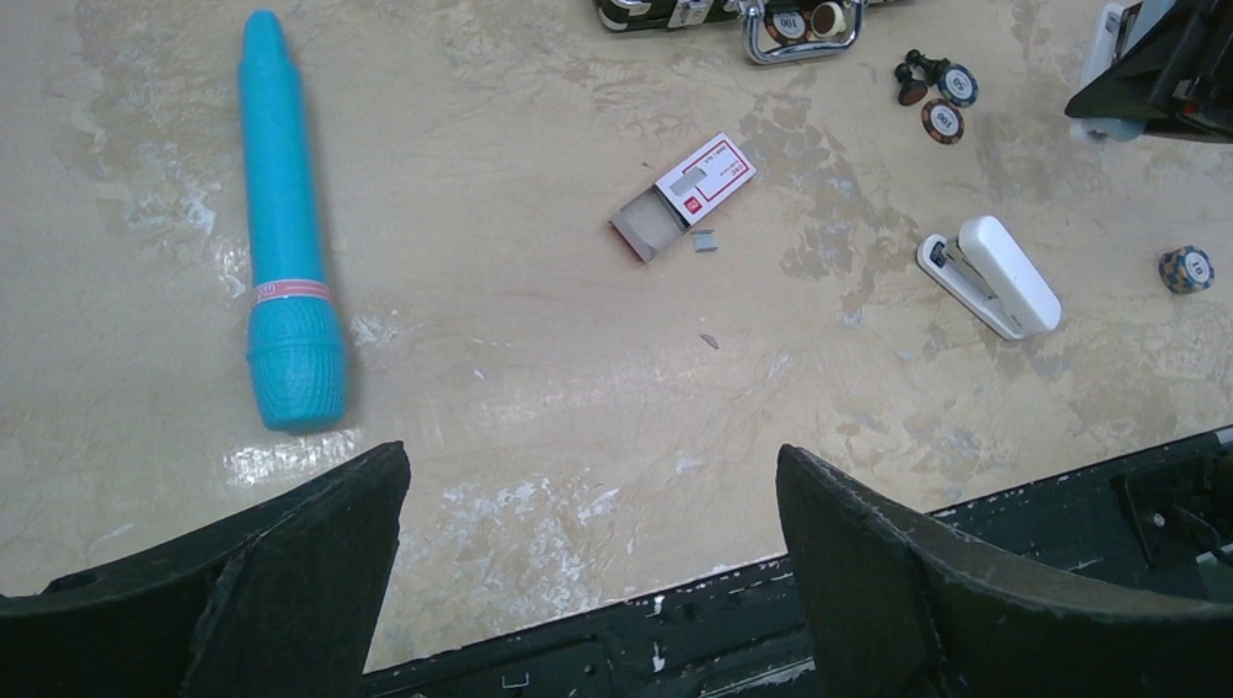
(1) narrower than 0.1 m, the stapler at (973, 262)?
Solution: Yes.
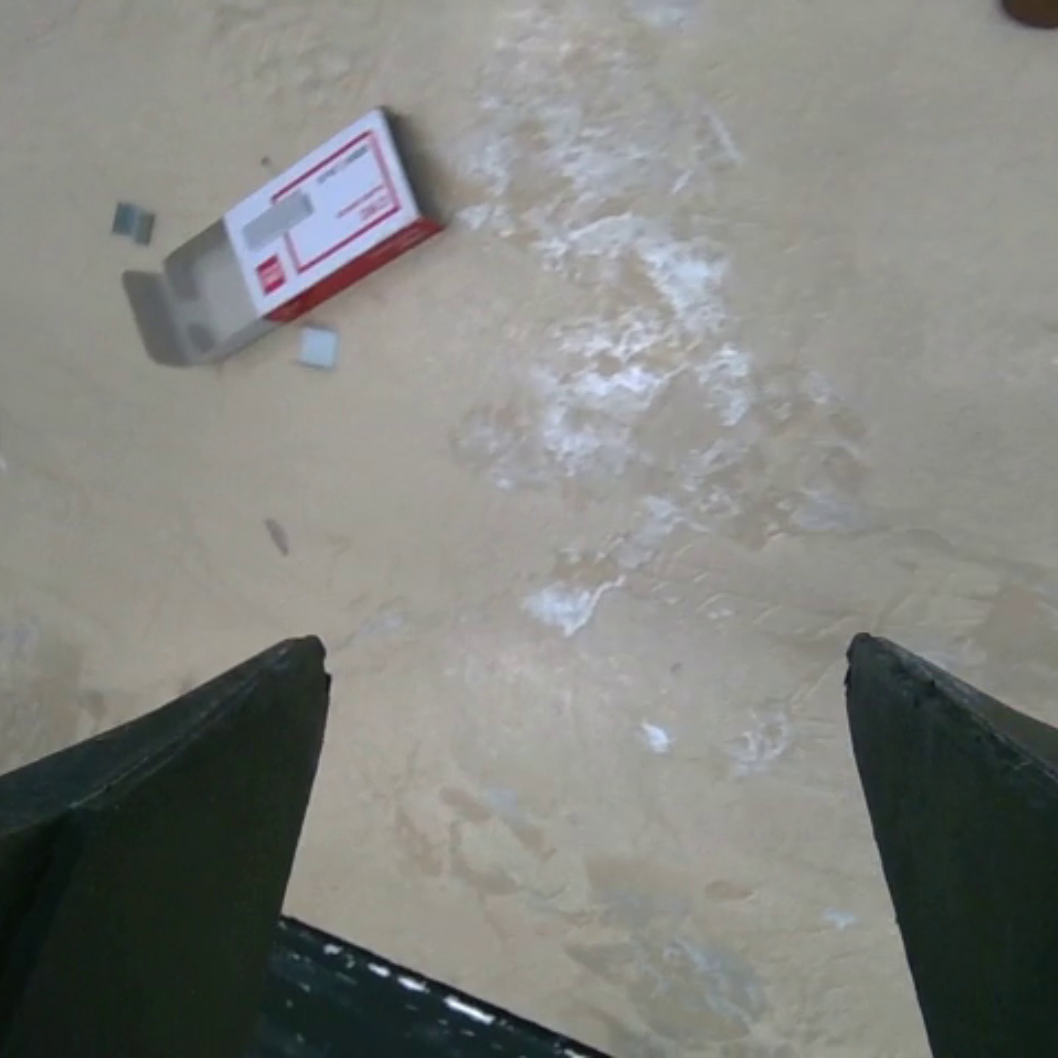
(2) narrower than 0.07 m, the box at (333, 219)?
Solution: Yes.
